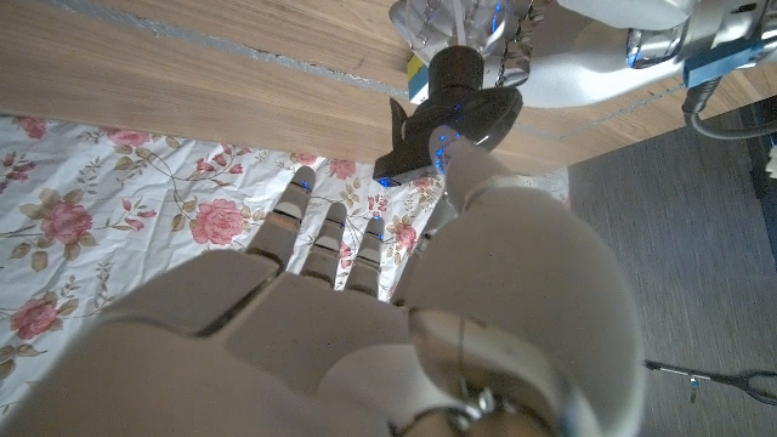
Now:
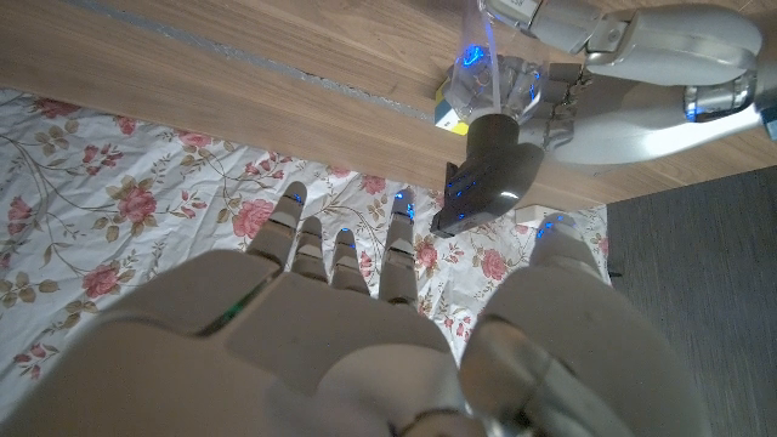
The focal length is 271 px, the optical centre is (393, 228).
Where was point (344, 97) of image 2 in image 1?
[304, 76]
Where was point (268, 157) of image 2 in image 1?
[222, 150]
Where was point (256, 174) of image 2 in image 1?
[211, 171]
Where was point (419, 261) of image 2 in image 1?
[399, 243]
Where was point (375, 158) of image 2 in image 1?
[343, 141]
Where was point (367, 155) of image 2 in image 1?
[334, 139]
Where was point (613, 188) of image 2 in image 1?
[575, 149]
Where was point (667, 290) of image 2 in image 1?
[617, 237]
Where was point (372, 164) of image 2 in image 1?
[340, 147]
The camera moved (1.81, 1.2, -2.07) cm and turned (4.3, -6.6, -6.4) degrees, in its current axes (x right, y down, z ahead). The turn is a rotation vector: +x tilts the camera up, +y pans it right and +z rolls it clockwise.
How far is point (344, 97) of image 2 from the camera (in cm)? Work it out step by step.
In image 1: (304, 76)
Lens distortion: small, but non-square pixels can throw off triangulation
Estimated depth ≈ 39.6 cm
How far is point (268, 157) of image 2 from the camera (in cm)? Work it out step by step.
In image 1: (222, 150)
Lens distortion: small
With the camera's turn undone = (222, 150) rotated by (-4.3, 6.6, 6.4) degrees = (273, 160)
Disparity in x = 273 − 268 = 5 px, too small to triangulate
Estimated depth ≈ 57.4 cm
